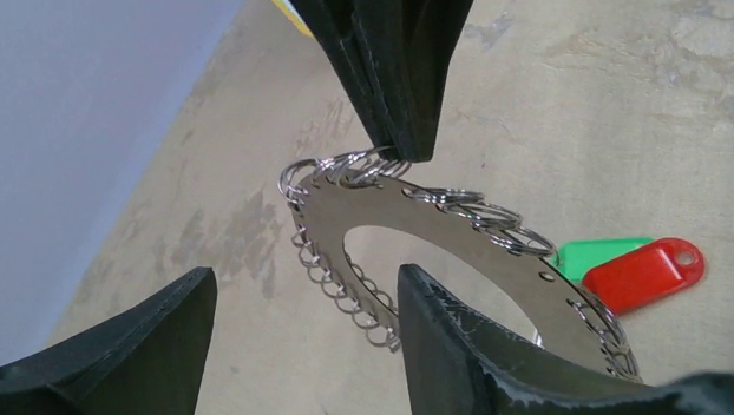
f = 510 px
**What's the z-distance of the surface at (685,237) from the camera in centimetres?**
22.7 centimetres

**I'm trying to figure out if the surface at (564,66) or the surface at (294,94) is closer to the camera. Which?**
the surface at (564,66)

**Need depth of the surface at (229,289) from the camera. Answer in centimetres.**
39.3 centimetres

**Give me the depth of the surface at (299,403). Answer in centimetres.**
29.8 centimetres

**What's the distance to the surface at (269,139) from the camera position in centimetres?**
47.6 centimetres

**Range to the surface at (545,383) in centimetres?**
7.0 centimetres

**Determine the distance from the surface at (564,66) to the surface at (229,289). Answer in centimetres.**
28.4 centimetres

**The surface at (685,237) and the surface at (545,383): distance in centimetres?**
19.3 centimetres

